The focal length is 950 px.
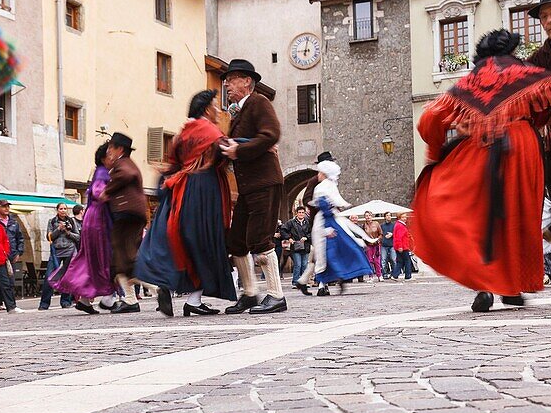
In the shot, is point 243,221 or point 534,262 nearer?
point 534,262

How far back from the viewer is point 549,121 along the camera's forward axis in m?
6.48

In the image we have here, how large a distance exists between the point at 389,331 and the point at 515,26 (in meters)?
26.3

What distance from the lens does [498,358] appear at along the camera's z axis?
357 centimetres

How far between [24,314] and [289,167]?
25730mm

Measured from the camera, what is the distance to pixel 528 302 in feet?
23.6

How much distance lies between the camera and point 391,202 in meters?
34.1

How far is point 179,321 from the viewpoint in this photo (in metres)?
7.57

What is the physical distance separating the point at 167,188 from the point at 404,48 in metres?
26.8

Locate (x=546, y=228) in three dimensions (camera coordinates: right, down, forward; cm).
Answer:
(276, 22, 953)

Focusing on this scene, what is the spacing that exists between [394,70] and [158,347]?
30278 millimetres

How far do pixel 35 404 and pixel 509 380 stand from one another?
154cm

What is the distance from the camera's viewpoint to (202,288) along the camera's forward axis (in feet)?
26.9

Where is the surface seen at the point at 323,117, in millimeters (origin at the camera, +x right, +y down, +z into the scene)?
(1824, -3364, 35867)

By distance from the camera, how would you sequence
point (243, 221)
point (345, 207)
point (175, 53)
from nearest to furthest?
point (243, 221) → point (345, 207) → point (175, 53)

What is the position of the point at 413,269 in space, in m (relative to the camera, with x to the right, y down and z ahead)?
(3.74, 1.71, 25.48)

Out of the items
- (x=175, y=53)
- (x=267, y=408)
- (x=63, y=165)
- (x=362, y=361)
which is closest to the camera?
(x=267, y=408)

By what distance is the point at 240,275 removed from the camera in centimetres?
859

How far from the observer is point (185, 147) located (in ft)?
27.3

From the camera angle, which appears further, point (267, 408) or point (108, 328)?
point (108, 328)

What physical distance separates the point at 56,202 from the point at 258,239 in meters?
15.2

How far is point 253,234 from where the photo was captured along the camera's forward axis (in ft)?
26.9

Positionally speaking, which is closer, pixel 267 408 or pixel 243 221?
pixel 267 408
